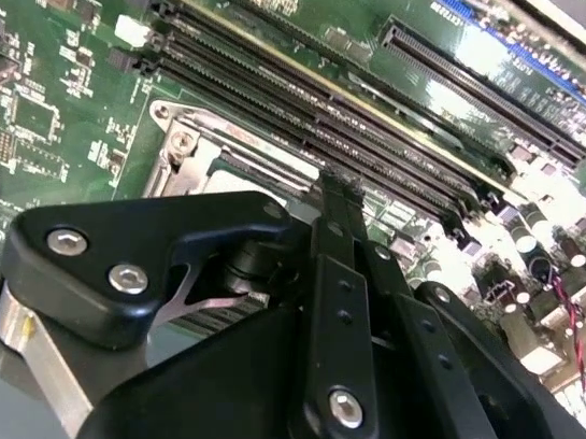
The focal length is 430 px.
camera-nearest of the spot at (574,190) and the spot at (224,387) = the spot at (224,387)
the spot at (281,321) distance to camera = 8 cm
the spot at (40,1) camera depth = 15 cm
